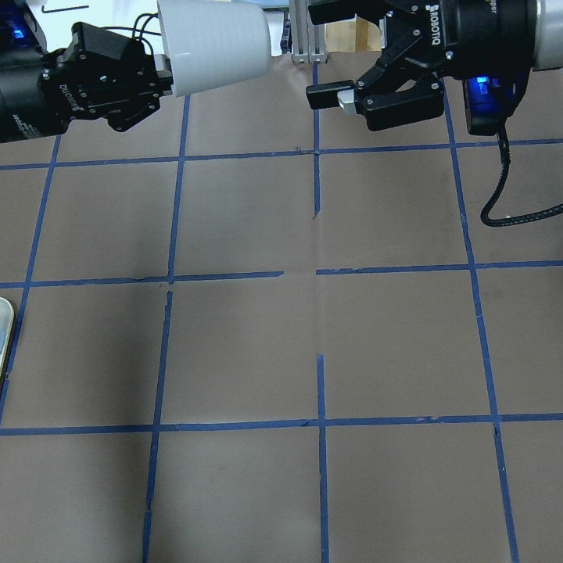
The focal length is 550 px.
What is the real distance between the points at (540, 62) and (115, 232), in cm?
73.4
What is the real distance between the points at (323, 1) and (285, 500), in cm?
60.6
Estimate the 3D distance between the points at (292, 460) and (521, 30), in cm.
59.6
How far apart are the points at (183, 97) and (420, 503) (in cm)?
82.3
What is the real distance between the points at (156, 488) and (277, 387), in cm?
21.6
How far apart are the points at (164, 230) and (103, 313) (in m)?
0.172
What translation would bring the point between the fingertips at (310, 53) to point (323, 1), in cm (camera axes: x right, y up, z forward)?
1.1, 4.6, 0.5
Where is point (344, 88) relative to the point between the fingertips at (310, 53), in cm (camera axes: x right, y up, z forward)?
2.6, -4.1, -3.3
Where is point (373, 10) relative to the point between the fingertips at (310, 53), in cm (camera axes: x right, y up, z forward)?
5.2, 3.5, -0.1
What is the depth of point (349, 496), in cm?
74.1
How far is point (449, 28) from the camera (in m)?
0.412
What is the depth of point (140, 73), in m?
0.455
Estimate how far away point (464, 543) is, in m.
0.711
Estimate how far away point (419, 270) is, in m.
0.875
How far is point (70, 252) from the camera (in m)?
0.926
